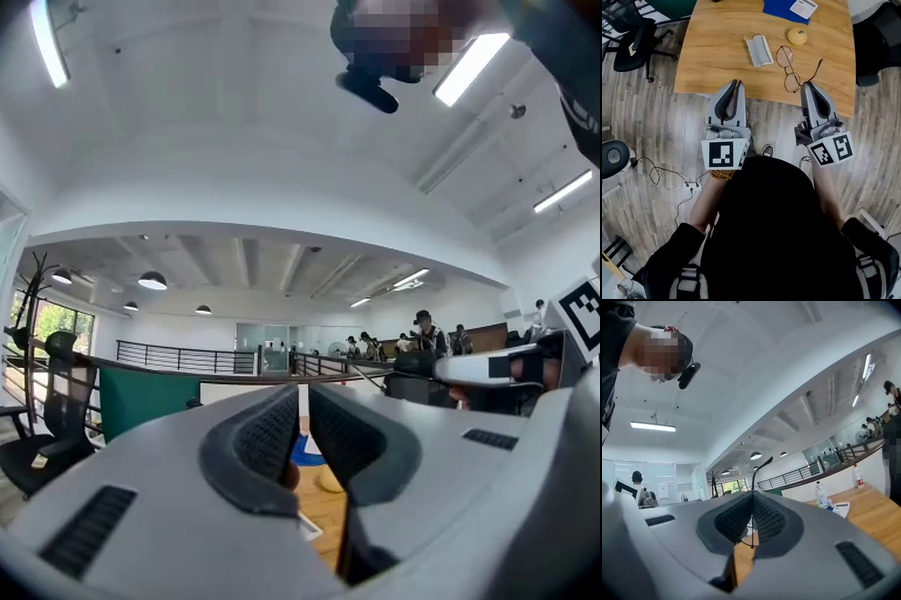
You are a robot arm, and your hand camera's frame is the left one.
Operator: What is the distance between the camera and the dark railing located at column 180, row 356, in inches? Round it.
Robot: Approximately 193 inches
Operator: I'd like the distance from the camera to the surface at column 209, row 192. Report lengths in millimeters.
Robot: Approximately 1310 millimeters
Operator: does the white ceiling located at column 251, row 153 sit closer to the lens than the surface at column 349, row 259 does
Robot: Yes
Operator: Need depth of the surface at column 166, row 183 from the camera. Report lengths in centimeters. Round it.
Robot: Approximately 125 centimeters
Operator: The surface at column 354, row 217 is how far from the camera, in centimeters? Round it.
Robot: Approximately 157 centimeters
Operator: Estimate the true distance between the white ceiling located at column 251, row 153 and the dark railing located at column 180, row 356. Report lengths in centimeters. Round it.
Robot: Approximately 579 centimeters
